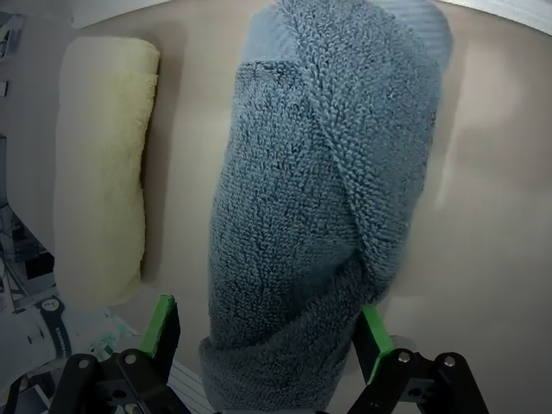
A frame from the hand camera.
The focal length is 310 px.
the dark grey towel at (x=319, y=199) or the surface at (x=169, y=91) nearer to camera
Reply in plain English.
The closer one is the dark grey towel at (x=319, y=199).

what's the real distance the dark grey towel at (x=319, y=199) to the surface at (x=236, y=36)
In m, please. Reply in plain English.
I'd say 0.144m.

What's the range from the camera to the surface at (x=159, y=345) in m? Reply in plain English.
0.100m.

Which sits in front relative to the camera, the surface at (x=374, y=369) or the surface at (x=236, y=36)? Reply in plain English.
The surface at (x=374, y=369) is nearer the lens.

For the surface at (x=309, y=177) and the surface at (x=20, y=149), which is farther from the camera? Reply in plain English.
That would be the surface at (x=20, y=149).

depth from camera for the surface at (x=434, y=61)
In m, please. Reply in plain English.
Around 0.092m.

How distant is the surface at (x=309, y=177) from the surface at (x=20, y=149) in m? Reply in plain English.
I'd say 0.593m.

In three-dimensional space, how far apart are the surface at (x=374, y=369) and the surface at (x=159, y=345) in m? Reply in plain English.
About 0.075m.

